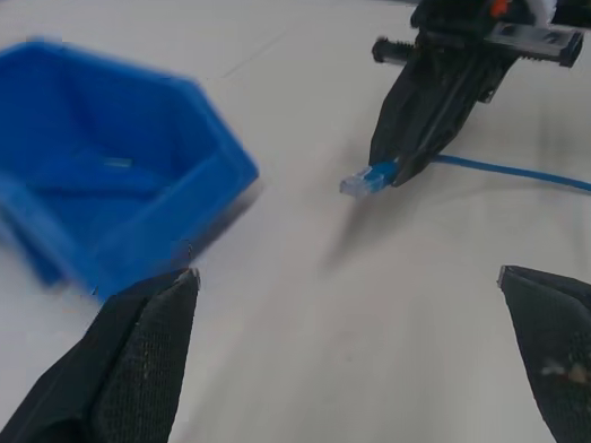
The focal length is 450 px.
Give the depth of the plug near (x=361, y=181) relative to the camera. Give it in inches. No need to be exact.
8
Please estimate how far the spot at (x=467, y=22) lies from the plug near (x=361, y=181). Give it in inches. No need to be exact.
4
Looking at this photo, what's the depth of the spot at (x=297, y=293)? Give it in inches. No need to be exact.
10
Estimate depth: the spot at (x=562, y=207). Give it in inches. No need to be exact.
11
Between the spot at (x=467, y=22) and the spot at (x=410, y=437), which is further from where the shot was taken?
spot at (x=467, y=22)
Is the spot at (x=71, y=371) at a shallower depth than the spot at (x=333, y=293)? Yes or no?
Yes.
